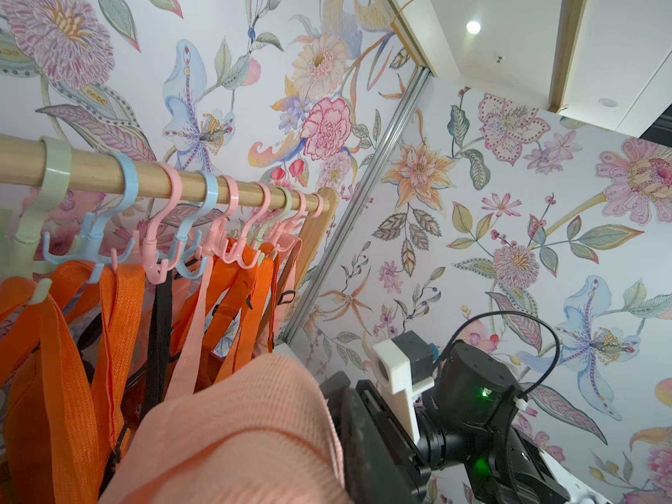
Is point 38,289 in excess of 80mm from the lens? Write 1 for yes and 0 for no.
1

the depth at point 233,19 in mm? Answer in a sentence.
From the look of it, point 233,19 is 419mm from the camera.

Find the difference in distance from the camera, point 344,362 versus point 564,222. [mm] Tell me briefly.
Point 344,362 is farther from the camera than point 564,222 by 298mm.

